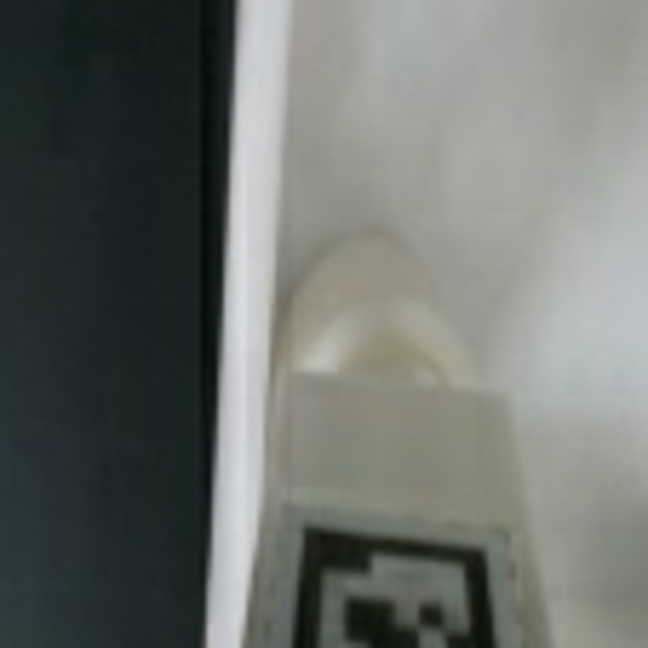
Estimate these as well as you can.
Which of the point at (541, 633) or the point at (364, 398) is the shorter distance from the camera? the point at (541, 633)
Camera-to-point at (369, 604) range? 3.5 inches
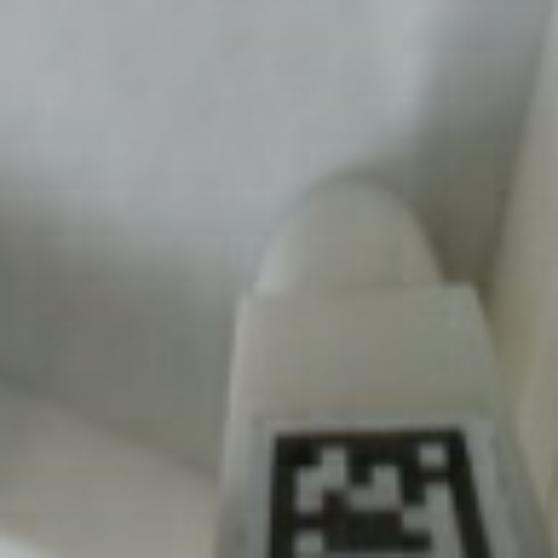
Camera-to-point at (520, 8) range? 5.3 inches
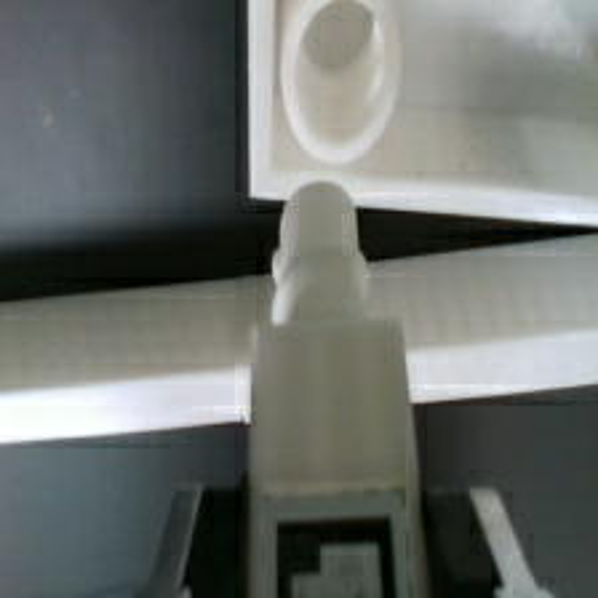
Camera-to-point at (324, 423) range? 2.9 inches
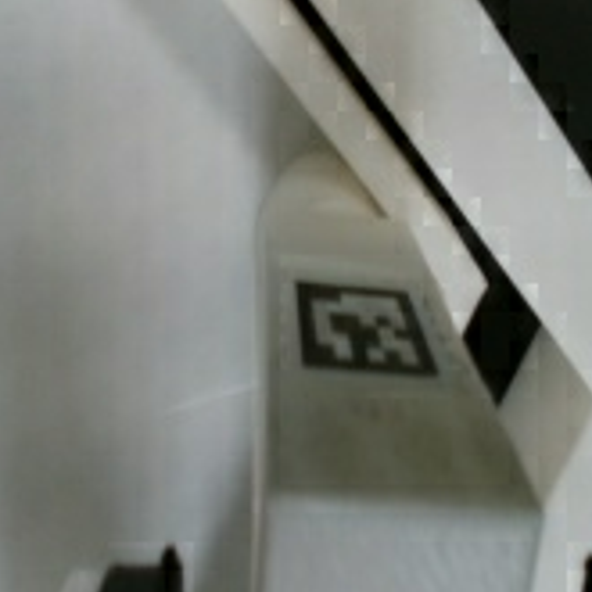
Camera-to-point at (496, 1) range? 5.6 inches
